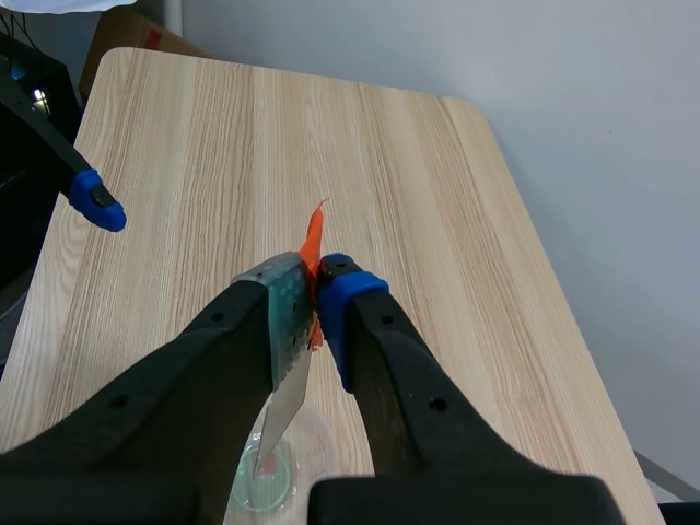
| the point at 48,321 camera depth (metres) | 0.375 |
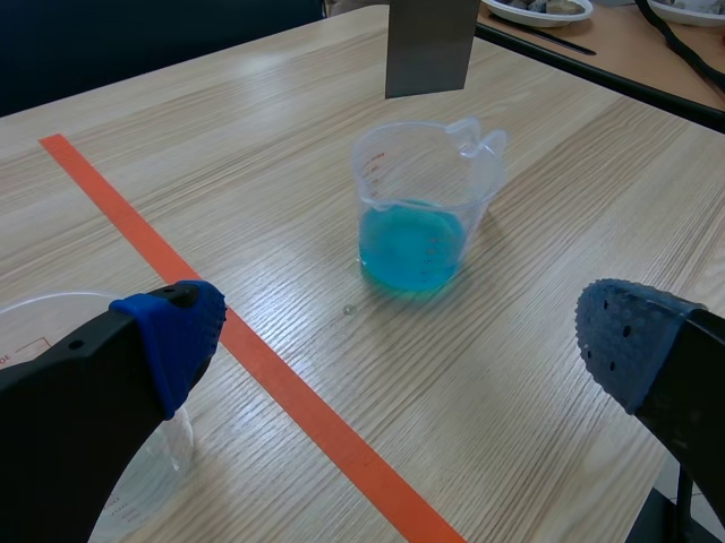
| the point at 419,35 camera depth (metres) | 0.289 |
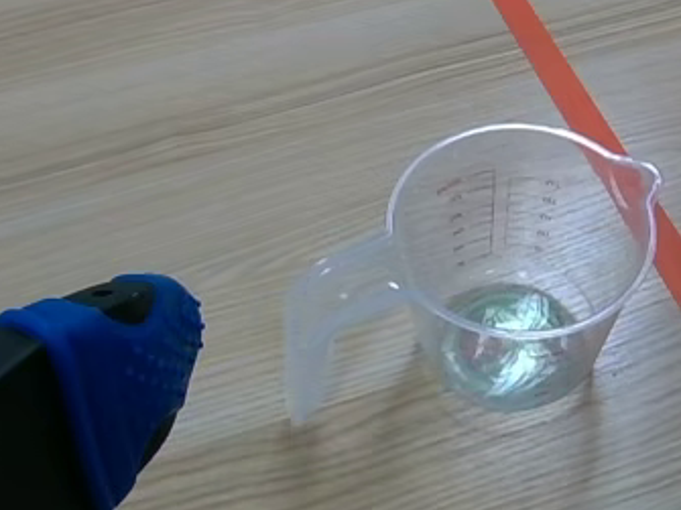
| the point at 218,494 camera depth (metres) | 0.322 |
